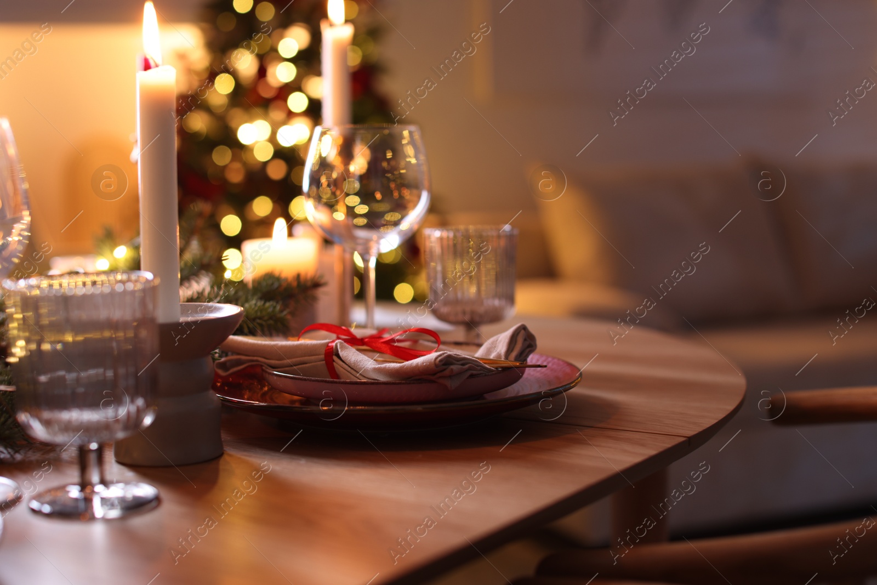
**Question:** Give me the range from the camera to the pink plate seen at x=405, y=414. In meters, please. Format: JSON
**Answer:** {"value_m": 0.9}

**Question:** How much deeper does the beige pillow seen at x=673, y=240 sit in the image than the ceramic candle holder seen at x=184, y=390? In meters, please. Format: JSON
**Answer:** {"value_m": 1.5}

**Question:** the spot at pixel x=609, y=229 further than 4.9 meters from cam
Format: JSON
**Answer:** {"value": false}

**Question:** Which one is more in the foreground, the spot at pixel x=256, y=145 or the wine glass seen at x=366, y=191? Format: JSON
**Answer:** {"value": "wine glass seen at x=366, y=191"}

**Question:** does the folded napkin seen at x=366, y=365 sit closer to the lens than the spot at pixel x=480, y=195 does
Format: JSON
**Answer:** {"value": true}

